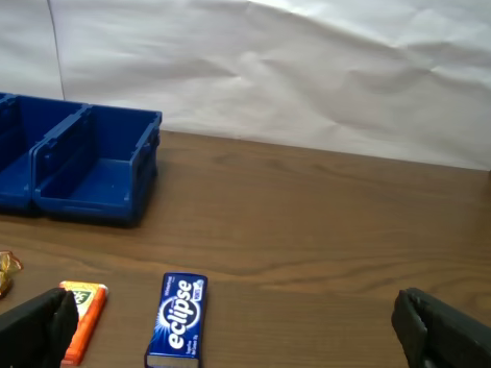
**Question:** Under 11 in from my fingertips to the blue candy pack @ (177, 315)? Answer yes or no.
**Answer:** yes

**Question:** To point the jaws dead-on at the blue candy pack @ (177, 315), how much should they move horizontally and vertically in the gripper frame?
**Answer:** left 1.9 in, down 5.3 in

